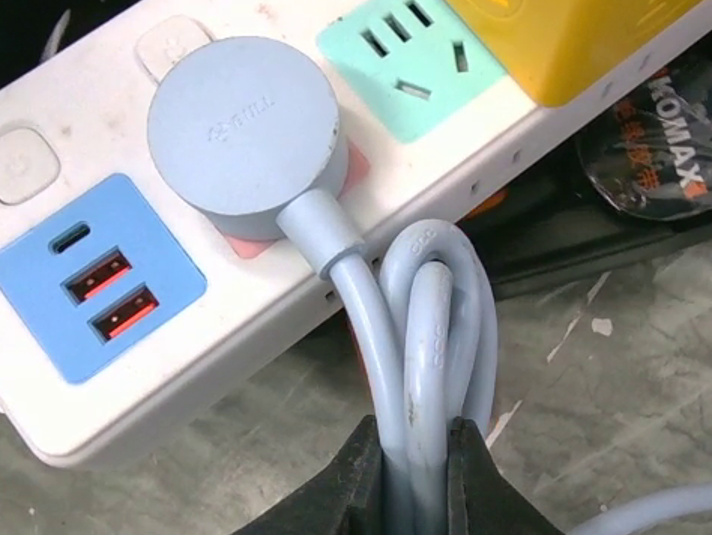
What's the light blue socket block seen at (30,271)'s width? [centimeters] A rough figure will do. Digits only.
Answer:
3
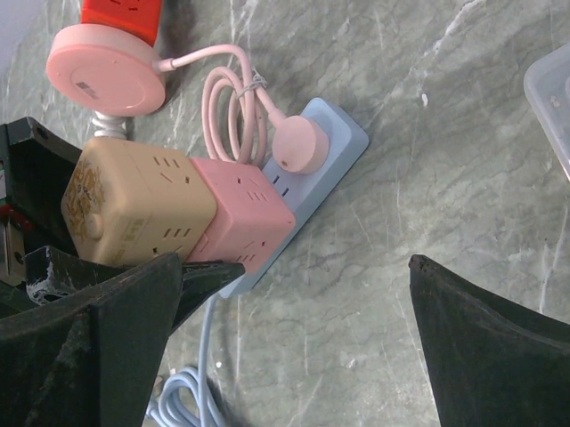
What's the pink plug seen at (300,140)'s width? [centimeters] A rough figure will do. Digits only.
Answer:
4
